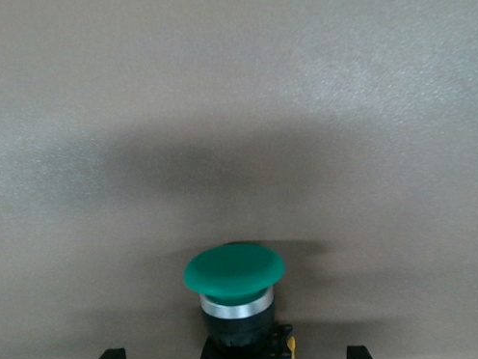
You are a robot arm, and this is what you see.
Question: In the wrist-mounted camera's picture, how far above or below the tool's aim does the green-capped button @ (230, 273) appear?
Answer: up by 4.1 cm

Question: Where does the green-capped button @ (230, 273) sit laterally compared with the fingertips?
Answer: left by 0.1 cm

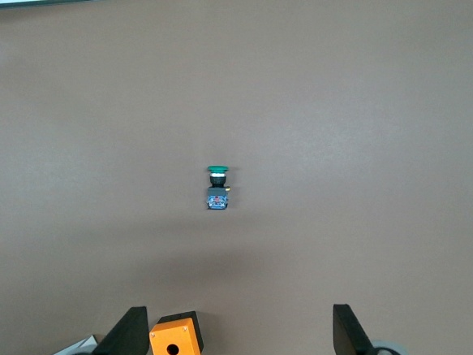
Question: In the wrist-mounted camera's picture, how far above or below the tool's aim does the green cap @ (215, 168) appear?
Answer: up by 6.2 cm

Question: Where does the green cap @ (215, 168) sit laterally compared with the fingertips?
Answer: left by 7.0 cm

